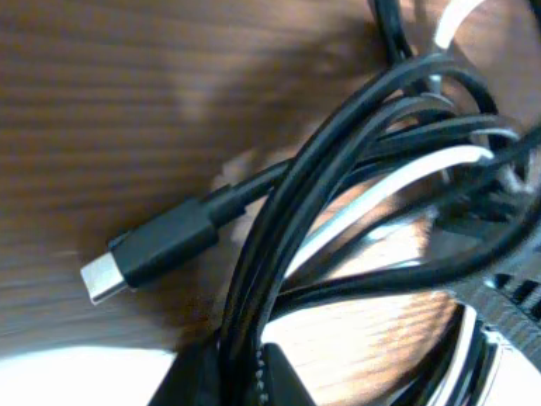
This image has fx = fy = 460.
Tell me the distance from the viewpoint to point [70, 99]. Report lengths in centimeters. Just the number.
7.1
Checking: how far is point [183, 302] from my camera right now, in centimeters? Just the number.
9.7
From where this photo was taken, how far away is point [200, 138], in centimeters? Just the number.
8.6
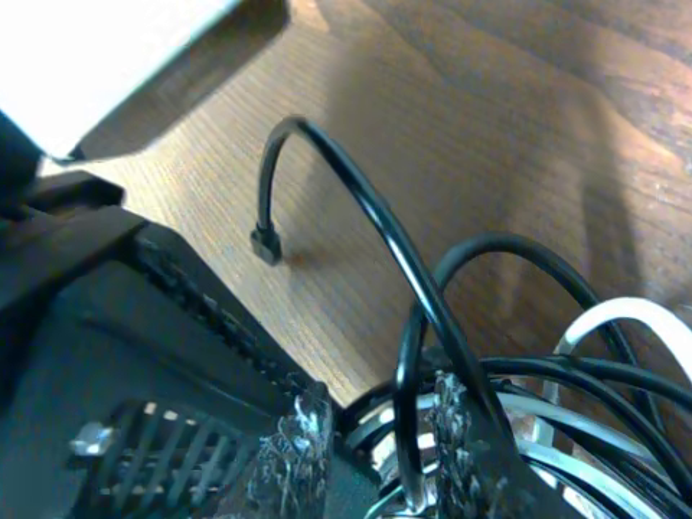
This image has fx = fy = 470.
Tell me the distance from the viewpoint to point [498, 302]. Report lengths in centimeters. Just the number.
12.9
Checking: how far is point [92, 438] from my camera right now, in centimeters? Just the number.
8.1
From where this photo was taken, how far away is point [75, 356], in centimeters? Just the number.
7.5
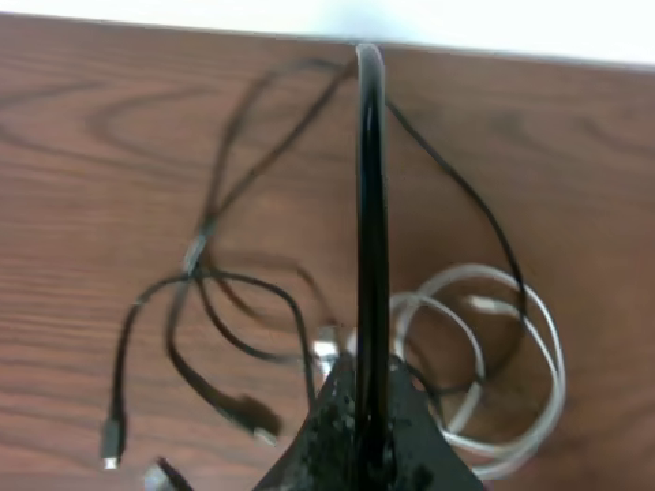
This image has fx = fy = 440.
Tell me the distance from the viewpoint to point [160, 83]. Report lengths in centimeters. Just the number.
37.5
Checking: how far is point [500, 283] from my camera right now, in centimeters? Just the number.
32.4
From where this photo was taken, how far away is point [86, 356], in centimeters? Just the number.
29.7
